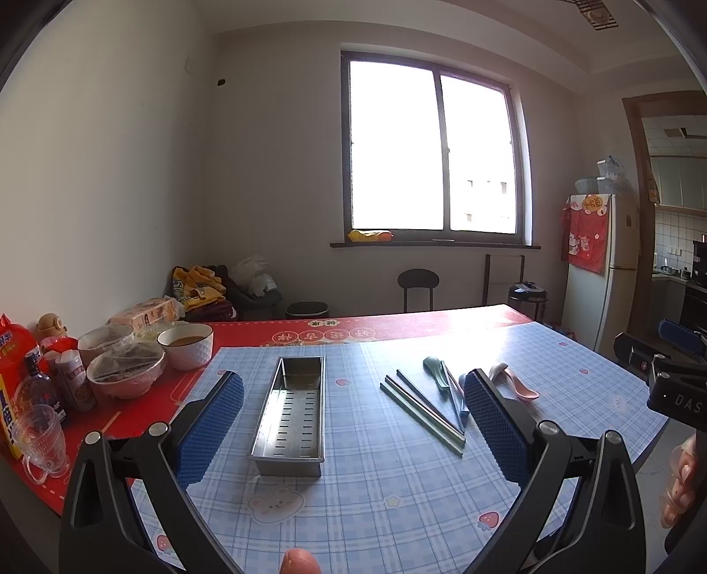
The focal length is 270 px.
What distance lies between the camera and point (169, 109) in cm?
82.3

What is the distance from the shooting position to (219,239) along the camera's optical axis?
1.42m

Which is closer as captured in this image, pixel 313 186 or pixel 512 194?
pixel 313 186

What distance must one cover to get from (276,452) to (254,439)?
1.84 inches

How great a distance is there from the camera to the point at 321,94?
1331 millimetres

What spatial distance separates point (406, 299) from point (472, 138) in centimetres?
130.2

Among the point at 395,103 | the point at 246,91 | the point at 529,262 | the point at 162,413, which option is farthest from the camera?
the point at 529,262

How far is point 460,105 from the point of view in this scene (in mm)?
1552

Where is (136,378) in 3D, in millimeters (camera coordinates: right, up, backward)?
(-393, -154, -364)

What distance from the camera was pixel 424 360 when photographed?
568mm

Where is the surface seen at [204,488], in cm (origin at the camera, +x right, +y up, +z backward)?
(-18.5, -24.6, -24.0)

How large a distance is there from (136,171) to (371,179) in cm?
132.7

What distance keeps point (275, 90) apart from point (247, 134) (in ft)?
1.11

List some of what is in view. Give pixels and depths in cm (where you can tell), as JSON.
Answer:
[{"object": "red cloth stand bowls", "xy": [186, 345]}, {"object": "blue checked tablecloth", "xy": [376, 486], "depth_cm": 26.9}, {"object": "steel perforated utensil tray", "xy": [292, 409], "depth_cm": 42.8}, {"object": "glass cup", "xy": [42, 437]}, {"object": "chair", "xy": [418, 278], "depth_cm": 154.9}]

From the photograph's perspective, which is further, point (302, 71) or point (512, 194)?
point (512, 194)

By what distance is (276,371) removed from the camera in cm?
48.2

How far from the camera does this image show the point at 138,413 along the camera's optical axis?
352mm

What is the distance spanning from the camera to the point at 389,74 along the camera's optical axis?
1434 millimetres
